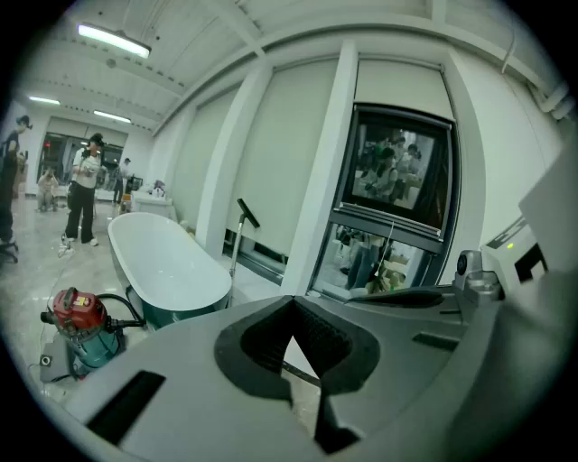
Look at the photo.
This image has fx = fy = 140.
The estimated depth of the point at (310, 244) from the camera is 62.3 cm.
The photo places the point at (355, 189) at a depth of 80.8 cm.
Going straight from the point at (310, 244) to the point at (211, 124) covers 214.2 cm.
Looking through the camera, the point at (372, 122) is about 73.6 cm away.
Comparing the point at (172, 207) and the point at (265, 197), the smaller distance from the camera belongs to the point at (265, 197).
